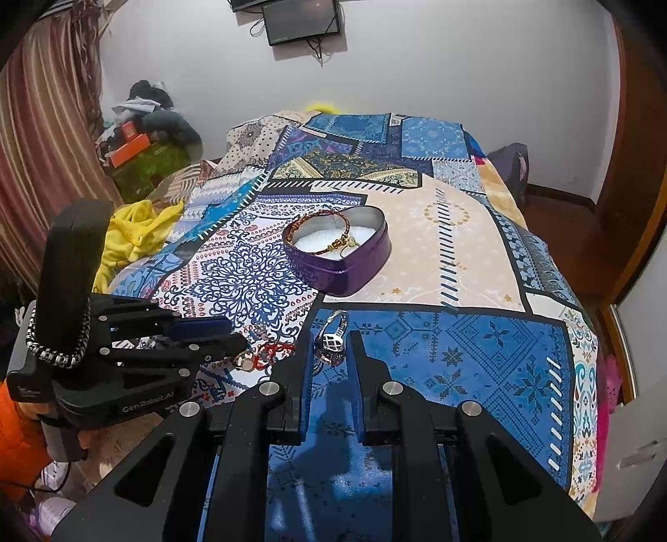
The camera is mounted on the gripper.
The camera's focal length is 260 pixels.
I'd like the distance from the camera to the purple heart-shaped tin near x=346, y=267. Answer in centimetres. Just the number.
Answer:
19
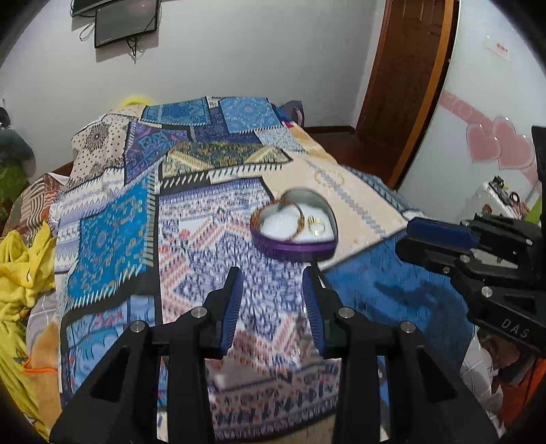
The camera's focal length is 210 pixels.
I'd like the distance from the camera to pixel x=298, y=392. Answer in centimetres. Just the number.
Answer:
12
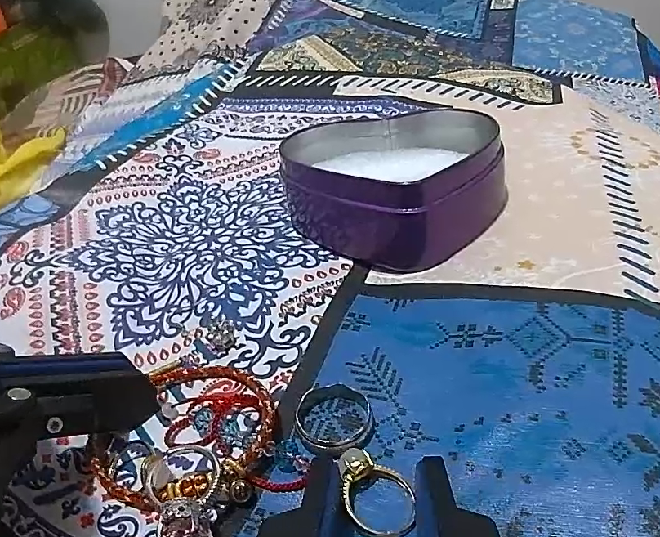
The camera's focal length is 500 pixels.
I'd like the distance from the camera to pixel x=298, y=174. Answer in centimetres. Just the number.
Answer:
20
